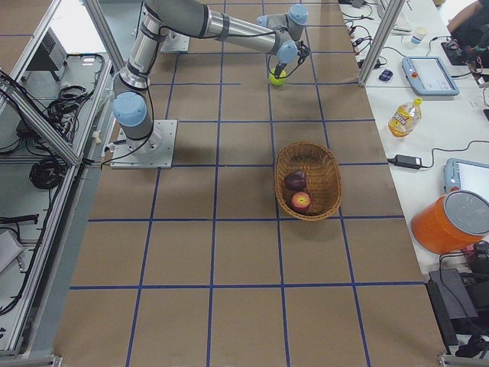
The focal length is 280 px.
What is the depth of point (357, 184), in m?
1.130
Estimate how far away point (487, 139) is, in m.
1.342
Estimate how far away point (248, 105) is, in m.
1.351
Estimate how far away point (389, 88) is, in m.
1.506
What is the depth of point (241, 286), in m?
0.945
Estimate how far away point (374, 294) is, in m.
0.929
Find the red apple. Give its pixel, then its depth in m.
(301, 201), 1.009 m
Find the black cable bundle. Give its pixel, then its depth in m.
(48, 173), 1.990 m
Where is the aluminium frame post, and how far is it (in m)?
(385, 34), 1.175 m
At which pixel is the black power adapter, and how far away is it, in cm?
(409, 162), 125.6 cm
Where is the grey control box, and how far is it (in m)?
(50, 55), 2.178 m
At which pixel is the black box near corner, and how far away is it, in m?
(459, 302), 0.902 m
